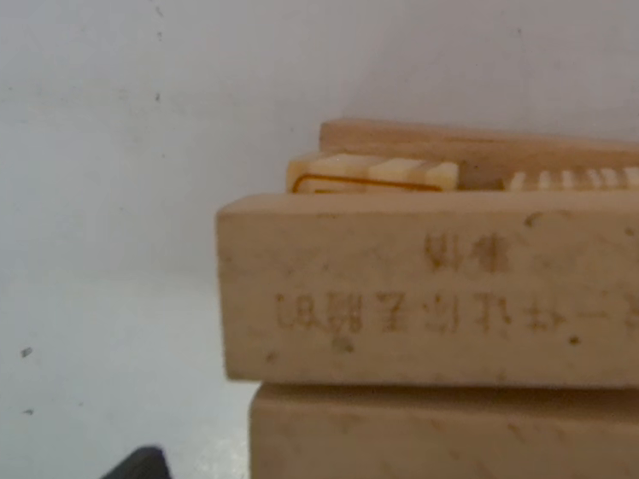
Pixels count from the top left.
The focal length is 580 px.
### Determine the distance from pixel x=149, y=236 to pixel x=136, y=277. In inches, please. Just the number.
0.4

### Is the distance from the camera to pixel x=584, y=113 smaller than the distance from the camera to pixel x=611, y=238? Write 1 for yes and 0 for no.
0

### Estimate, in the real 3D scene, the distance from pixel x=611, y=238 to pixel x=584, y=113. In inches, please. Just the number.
1.8

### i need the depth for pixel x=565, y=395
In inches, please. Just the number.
3.4

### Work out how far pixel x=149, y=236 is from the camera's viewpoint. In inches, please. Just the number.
5.6

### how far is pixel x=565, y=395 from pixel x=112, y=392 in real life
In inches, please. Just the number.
4.3

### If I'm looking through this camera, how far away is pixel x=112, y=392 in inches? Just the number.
6.1

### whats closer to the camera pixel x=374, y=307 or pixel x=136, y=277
pixel x=374, y=307

